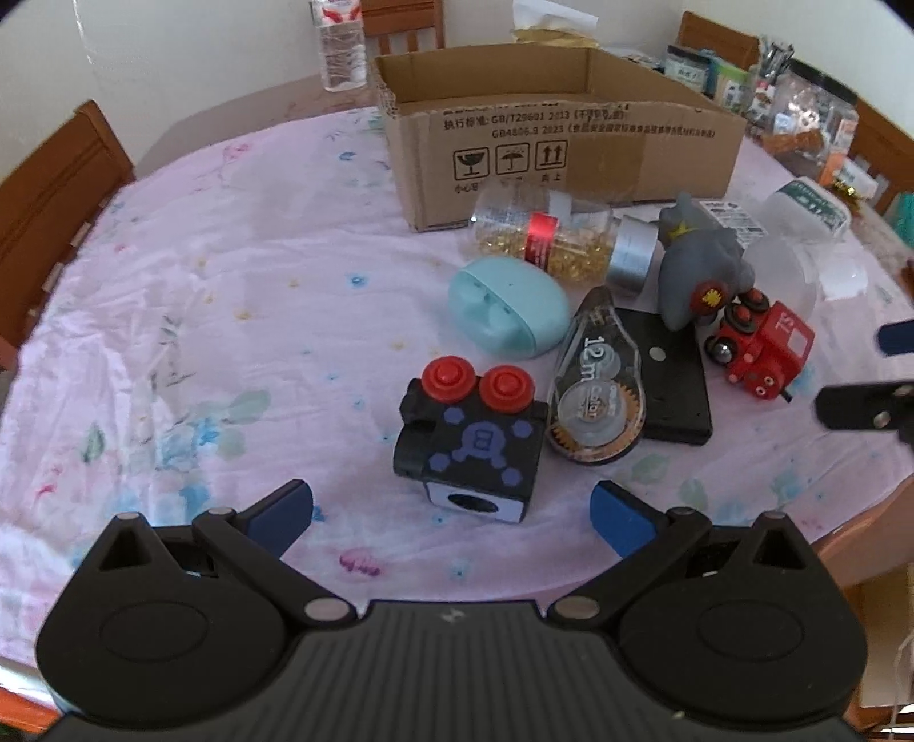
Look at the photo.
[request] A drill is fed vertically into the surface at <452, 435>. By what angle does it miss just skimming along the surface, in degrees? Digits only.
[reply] 88
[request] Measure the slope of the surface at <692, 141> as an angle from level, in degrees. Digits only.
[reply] 89
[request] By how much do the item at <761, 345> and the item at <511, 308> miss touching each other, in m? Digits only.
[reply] 0.067
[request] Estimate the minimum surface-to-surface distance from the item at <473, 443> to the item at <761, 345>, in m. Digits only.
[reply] 0.090
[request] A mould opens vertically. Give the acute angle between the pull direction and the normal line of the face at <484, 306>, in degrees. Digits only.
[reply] 24
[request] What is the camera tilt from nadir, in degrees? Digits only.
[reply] 37
